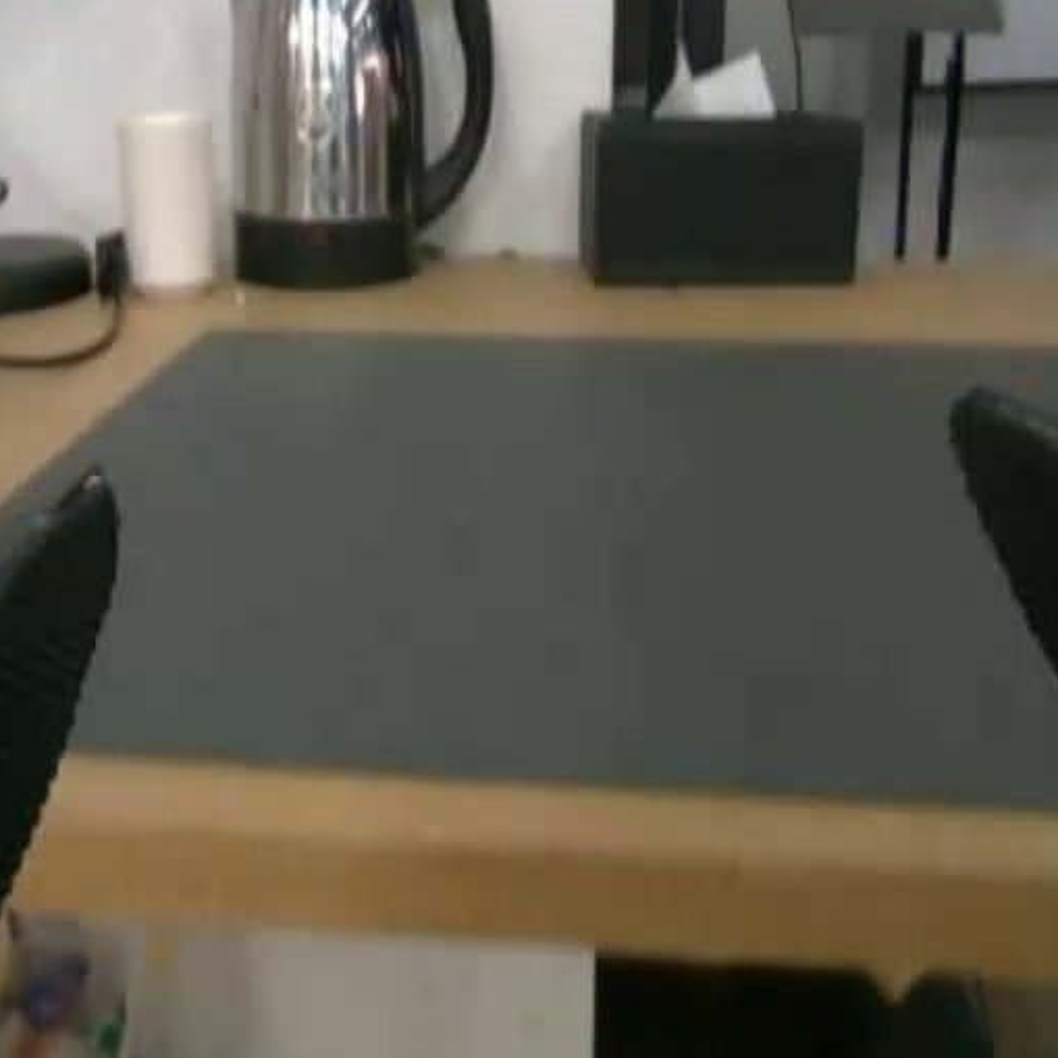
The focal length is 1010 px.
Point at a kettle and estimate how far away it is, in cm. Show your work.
Pixel: (337, 186)
Edge pixels: (233, 80), (493, 80)
Size in the image = 493 − 233 = 260 px
Actual size ≈ 20.1 cm
Distance from the camera = focal length × actual size ÷ size in the image = 1010 × 20.1 ÷ 260 = 78.1 cm
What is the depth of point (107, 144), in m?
0.911
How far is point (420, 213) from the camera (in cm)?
81.5
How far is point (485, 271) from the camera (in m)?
0.821
